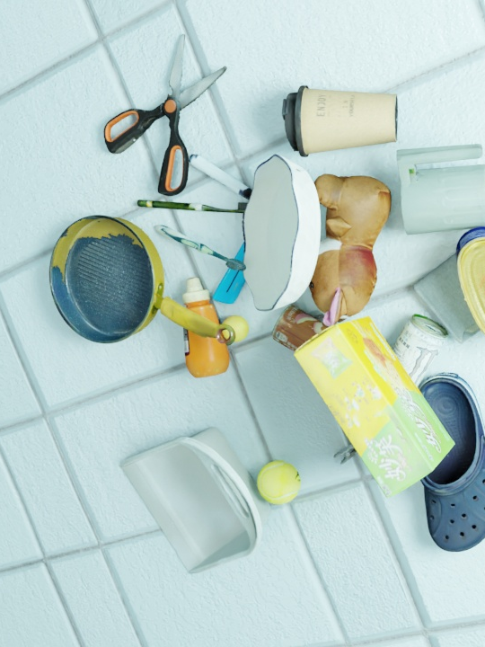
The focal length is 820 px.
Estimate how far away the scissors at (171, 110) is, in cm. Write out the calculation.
Opposite edges: (185, 41), (104, 140)
Real size across the view ≈ 18.6 cm
Apparent size = sqrt((185 - 104)^2 + (140 - 41)^2) = 128 px
Distance from the camera = focal length * real size / apparent size = 820 * 18.6 / 128 = 119.2 cm
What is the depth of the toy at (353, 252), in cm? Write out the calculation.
Opposite edges: (340, 176), (332, 324)
Real size across the view ≈ 19.6 cm
Apparent size = sqrt((340 - 332)^2 + (324 - 176)^2) = 148 px
Distance from the camera = focal length * real size / apparent size = 820 * 19.6 / 148 = 108.6 cm
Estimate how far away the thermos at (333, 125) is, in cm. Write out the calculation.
Opposite edges: (282, 116), (397, 116)
Real size across the view ≈ 15.0 cm
Apparent size = 397 - 282 = 115 px
Distance from the camera = focal length * real size / apparent size = 820 * 15.0 / 115 = 107.0 cm
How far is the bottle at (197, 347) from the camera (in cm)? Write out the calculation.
Opposite edges: (197, 277), (206, 377)
Real size across the view ≈ 15.1 cm
Apparent size = sqrt((206 - 197)^2 + (377 - 277)^2) = 100 px
Distance from the camera = focal length * real size / apparent size = 820 * 15.1 / 100 = 123.8 cm
